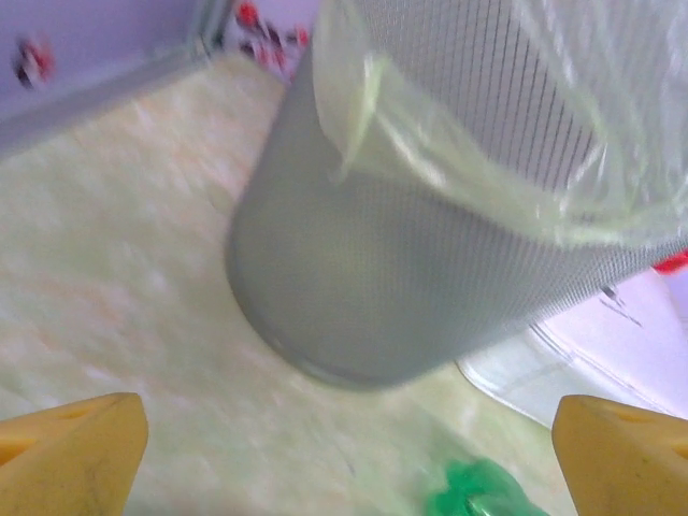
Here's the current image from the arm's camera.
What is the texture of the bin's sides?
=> Fine mesh
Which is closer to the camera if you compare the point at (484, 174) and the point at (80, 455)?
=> point at (80, 455)
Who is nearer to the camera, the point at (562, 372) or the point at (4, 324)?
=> point at (4, 324)
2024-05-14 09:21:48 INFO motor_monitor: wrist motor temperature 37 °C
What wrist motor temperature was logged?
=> The logged wrist motor temperature was 37 °C.
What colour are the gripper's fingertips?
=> The gripper's fingertips are orange-yellow.
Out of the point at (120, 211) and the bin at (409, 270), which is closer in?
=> bin at (409, 270)
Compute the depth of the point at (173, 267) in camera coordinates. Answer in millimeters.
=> 295
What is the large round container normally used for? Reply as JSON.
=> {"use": "holding rubbish"}
